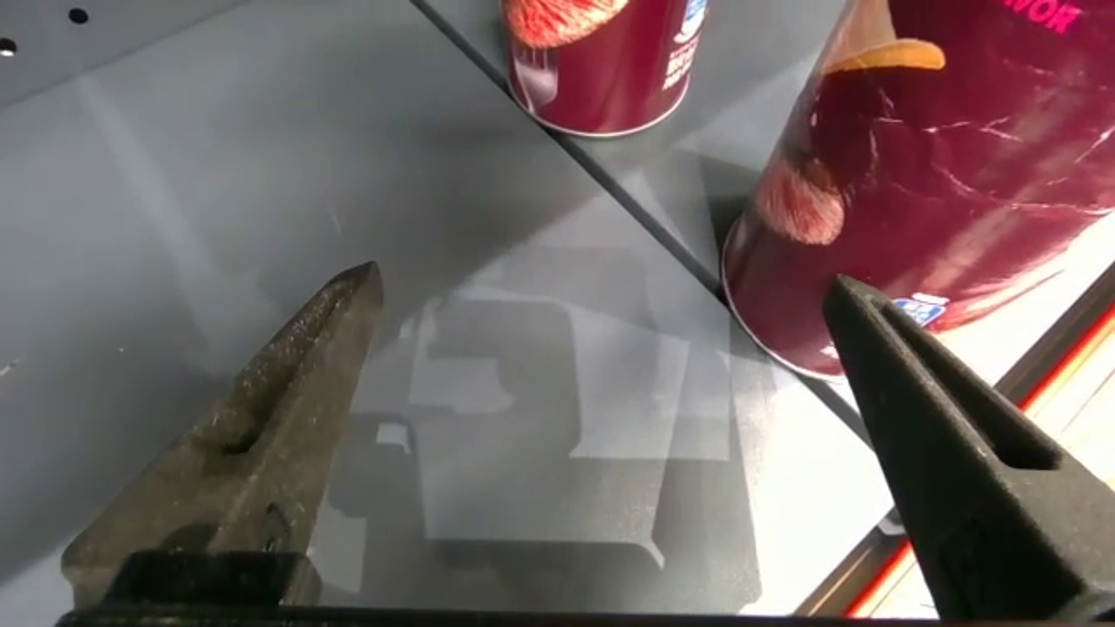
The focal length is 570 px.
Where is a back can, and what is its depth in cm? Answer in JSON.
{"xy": [600, 63], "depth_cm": 17.4}
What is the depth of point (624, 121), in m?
0.196
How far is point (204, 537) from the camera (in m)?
0.067
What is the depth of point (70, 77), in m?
0.210
